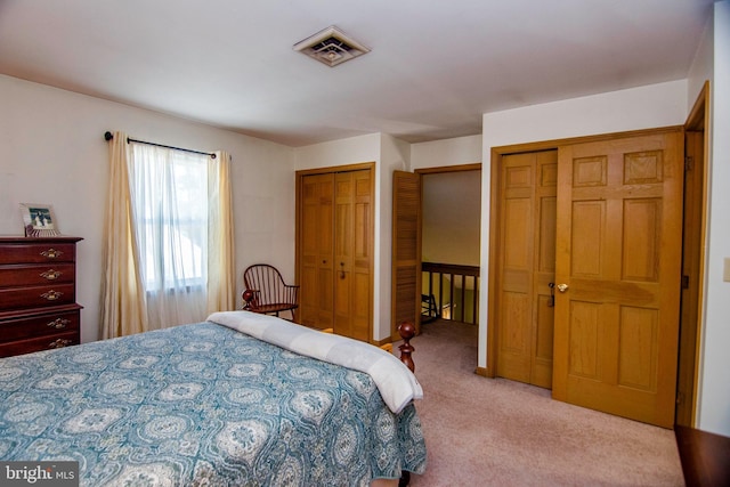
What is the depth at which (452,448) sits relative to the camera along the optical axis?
7.32 feet

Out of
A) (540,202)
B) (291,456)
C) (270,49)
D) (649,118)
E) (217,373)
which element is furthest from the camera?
(540,202)

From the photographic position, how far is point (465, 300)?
6.57m

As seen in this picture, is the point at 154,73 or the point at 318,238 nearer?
the point at 154,73

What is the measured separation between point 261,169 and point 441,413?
3387 mm

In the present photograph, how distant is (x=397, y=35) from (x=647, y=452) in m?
2.90

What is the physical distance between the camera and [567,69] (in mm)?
2396

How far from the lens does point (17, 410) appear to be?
4.22 feet

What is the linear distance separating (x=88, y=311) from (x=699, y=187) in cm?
468

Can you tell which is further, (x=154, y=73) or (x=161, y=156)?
(x=161, y=156)

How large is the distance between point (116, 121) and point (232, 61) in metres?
1.58

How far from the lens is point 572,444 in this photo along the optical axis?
90.2 inches

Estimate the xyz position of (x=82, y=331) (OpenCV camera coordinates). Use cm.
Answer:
(-237, 74, 304)

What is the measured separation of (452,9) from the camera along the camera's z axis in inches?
70.2

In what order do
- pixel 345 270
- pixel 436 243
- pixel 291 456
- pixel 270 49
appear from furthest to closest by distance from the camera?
pixel 436 243
pixel 345 270
pixel 270 49
pixel 291 456

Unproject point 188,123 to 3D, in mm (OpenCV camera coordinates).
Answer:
(-1820, -1237, 3742)

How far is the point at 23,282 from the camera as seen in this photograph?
239cm

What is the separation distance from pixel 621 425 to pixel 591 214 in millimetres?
1513

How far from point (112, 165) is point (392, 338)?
3318 mm

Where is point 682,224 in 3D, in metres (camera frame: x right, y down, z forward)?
(2.15, -0.13, 2.45)

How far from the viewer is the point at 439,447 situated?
2.24 m

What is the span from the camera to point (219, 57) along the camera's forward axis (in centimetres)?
231
